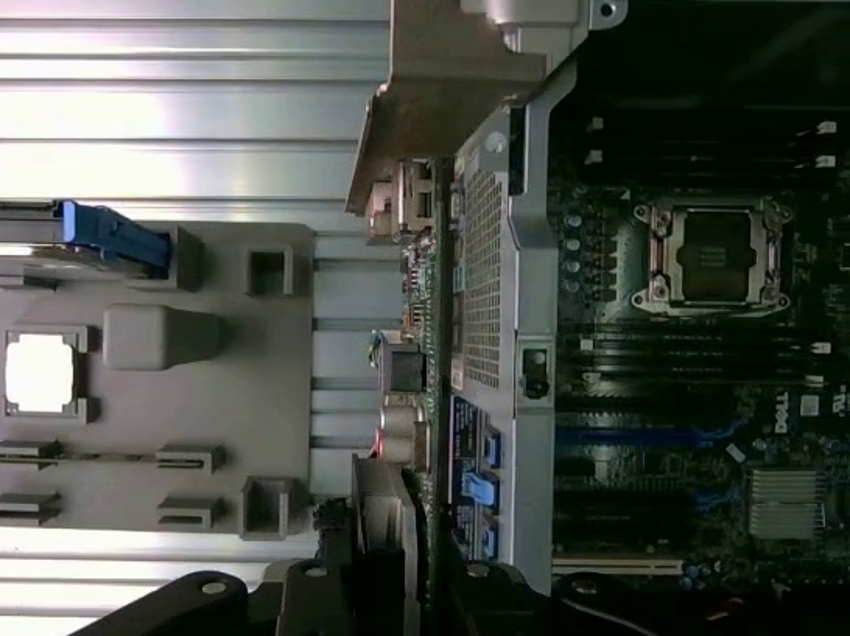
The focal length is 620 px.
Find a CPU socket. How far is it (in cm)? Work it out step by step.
Pixel: (713, 248)
Opposite edges: (650, 255), (781, 258)
Apparent size = √((781 - 650)² + (258 - 255)²) = 131 px
Real size ≈ 8.4 cm
Distance from the camera = focal length · real size / apparent size = 620 · 8.4 / 131 = 39.8 cm
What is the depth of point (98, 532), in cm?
41.6
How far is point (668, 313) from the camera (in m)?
0.386
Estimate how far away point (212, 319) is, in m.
0.391
